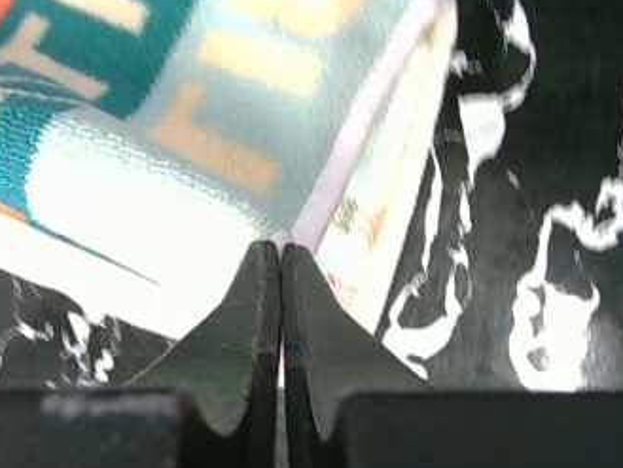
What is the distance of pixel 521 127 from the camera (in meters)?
0.216

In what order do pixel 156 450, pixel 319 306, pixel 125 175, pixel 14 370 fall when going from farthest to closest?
pixel 14 370 → pixel 125 175 → pixel 319 306 → pixel 156 450

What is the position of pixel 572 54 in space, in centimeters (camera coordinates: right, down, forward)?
(7.3, -5.0, 20.5)

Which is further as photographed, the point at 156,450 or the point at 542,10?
the point at 542,10

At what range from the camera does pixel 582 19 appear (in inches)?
7.95

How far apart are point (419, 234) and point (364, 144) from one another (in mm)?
52

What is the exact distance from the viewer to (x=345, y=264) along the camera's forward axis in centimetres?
20.9

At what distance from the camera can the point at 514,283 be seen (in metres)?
0.230

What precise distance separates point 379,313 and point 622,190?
0.084m

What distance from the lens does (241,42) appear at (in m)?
0.206

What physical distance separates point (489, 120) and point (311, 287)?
0.119 m

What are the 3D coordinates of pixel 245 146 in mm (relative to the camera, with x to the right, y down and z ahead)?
(-17, -23, 192)

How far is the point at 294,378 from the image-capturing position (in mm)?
87

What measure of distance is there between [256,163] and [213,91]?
0.029 m

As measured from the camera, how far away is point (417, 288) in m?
0.241

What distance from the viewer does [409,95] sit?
20.5 centimetres

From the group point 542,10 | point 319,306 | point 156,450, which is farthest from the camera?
point 542,10

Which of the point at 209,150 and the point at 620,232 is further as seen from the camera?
the point at 620,232

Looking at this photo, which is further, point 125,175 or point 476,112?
point 476,112

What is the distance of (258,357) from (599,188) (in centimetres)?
15.3

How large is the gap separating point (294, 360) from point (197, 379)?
1.3 cm

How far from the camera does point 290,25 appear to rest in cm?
20.4

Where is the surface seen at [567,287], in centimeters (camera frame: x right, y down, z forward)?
(7.6, 1.5, 22.4)
